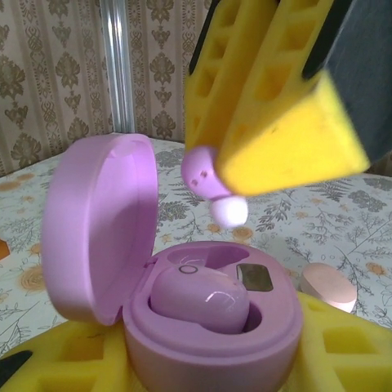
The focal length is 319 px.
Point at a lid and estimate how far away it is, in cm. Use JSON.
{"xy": [96, 229], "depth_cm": 7.1}
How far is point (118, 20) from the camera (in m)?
0.73
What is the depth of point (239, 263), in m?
0.09
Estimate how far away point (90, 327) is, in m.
0.07
